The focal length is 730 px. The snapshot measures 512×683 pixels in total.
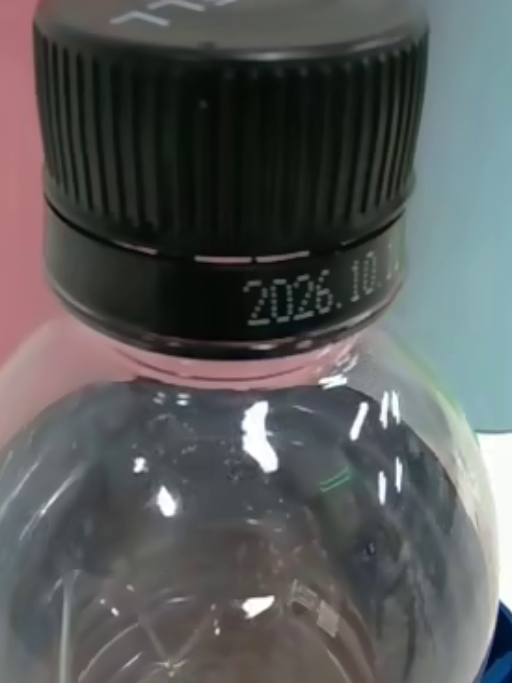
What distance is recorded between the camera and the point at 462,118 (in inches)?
9.54

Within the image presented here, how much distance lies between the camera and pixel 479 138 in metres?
0.244

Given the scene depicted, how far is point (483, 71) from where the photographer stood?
0.763 ft

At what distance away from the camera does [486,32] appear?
226 millimetres

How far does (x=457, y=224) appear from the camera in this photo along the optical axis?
262 mm

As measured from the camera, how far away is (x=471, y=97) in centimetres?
23.8

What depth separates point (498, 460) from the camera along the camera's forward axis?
0.982 ft
